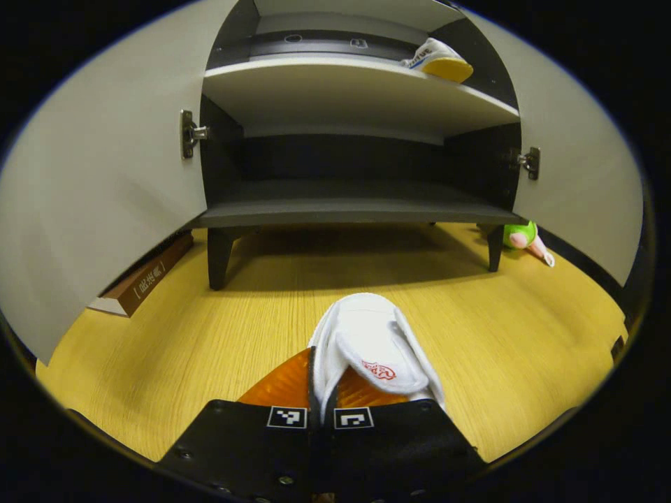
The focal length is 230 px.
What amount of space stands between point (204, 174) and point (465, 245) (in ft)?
1.521

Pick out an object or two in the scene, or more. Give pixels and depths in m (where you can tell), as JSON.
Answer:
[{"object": "brown book", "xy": [145, 279], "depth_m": 0.247}, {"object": "shoe cabinet", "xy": [358, 209], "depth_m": 0.248}, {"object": "wood-grain floor", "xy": [511, 335]}, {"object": "white shelf", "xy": [358, 91], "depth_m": 0.231}, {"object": "white shoe", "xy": [372, 346]}]

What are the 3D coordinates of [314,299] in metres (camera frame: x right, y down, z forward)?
(-0.026, 0.067, 0.269)

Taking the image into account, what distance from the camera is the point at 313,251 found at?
38.5 centimetres

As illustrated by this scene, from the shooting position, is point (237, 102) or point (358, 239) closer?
point (237, 102)

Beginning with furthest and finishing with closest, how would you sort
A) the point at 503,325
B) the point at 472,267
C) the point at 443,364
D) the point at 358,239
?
the point at 358,239
the point at 472,267
the point at 503,325
the point at 443,364

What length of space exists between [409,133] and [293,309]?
1.501ft

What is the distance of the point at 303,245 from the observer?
0.406m

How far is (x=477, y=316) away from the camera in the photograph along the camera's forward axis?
0.223m

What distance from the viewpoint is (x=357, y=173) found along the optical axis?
0.460 metres

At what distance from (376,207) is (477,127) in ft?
1.005

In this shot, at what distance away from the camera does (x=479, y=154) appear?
31.9 centimetres

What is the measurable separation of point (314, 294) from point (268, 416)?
0.718 feet

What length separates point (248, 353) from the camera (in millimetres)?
190

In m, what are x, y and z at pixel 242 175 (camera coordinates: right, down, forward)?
(-0.199, -0.186, 0.425)

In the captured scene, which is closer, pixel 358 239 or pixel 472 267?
pixel 472 267

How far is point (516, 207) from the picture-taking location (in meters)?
0.261

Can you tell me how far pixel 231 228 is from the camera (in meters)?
0.272
